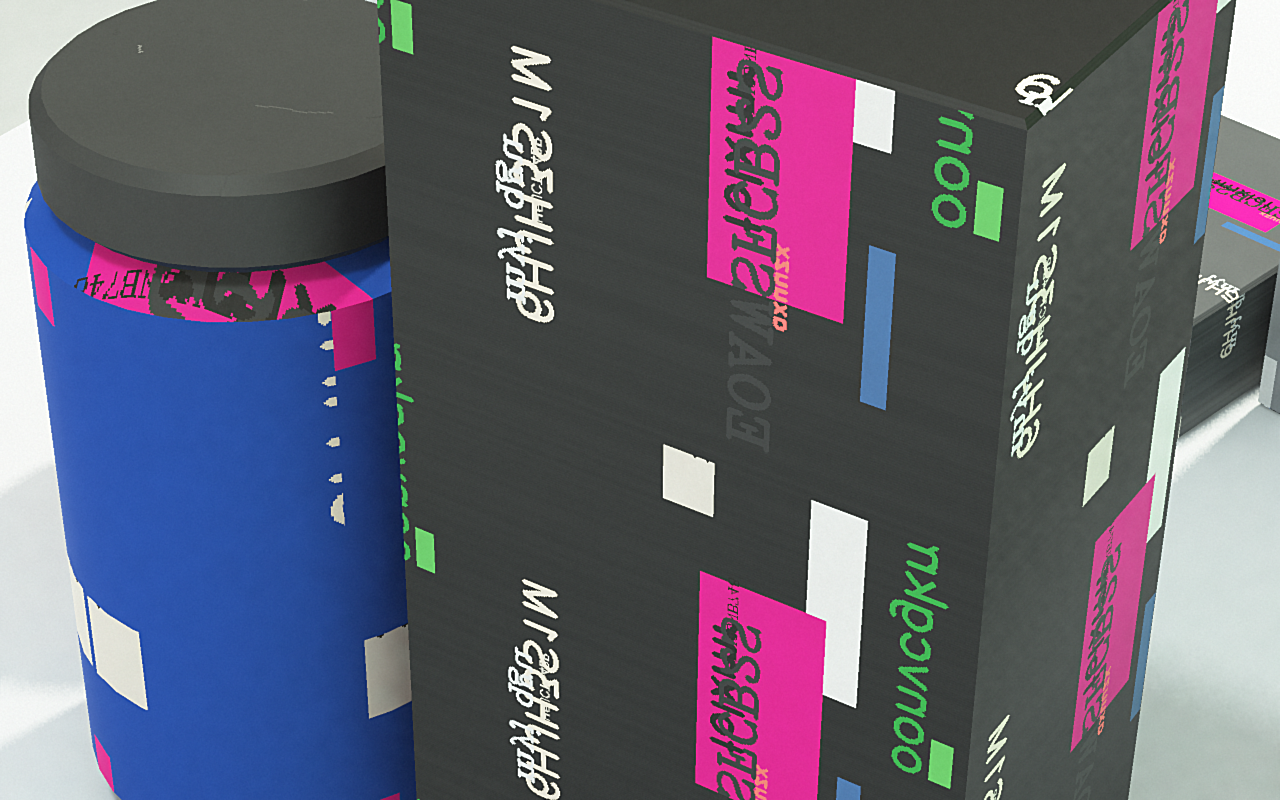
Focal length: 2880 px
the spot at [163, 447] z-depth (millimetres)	402
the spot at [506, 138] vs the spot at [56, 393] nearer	spot at [506, 138]
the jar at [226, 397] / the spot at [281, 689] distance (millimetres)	52
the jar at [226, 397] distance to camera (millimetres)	395
